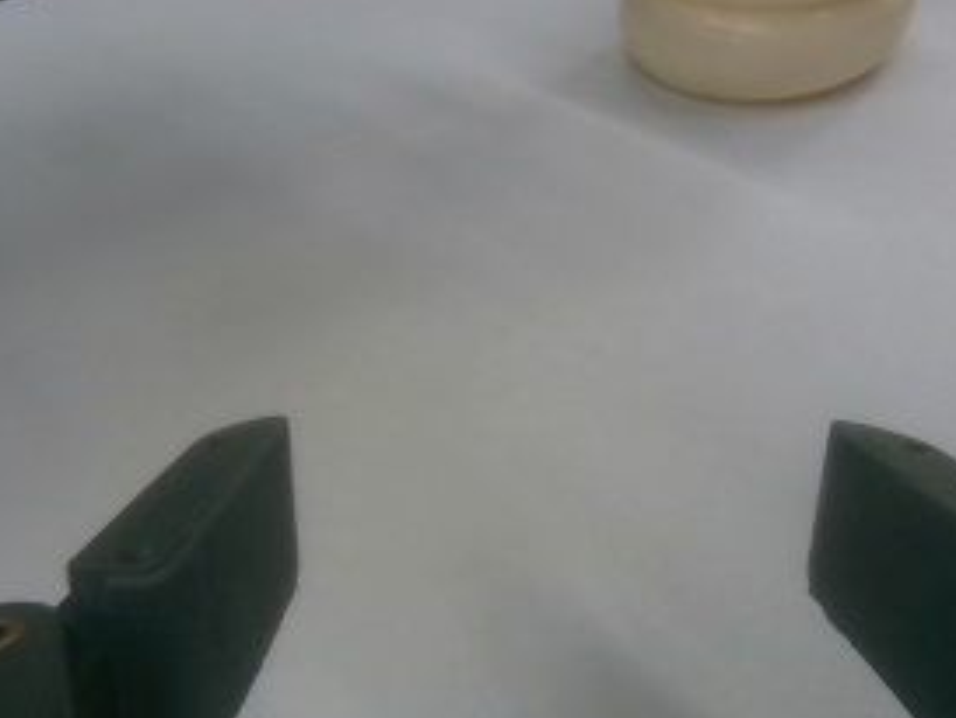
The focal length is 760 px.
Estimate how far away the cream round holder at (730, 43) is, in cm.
26.0
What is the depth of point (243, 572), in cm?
8.1
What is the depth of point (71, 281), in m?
0.251
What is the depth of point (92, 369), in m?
0.222
